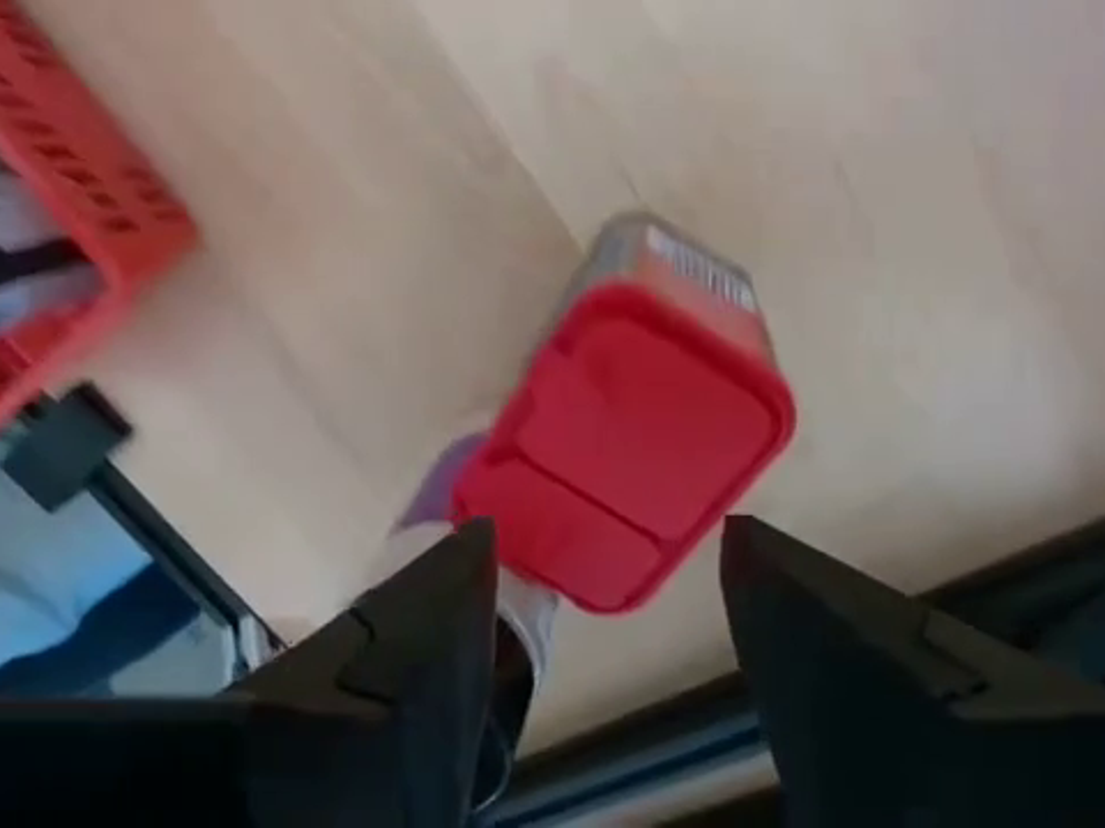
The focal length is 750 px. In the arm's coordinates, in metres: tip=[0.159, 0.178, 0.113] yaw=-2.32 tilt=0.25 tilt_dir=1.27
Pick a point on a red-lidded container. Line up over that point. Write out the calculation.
Red-lidded container: pixel (636, 438)
Spot straight below the gripper: (633, 436)
Offset right in the image ~ 0.001 m
Offset up in the image ~ -0.001 m
Image right, in the arm's axes = (cos(yaw), sin(yaw)) = (cos(-2.32), sin(-2.32)) = (-0.681, -0.732)
Image up, in the arm's axes = (-sin(yaw), cos(yaw)) = (0.732, -0.681)
Move = offset right * image right + offset up * image up = 0.001 * (-0.681, -0.732) + (-0.001) * (0.732, -0.681) = (-0.001, 0.000) m
Target = tip + move = (0.159, 0.178) + (-0.001, 0.000) = (0.158, 0.178) m
Distance to move = sqrt((-0.001)**2 + 0.000**2) = 0.001 m
Lined up before moving (within 0.02 m)? 0.001 < 0.02, so yes
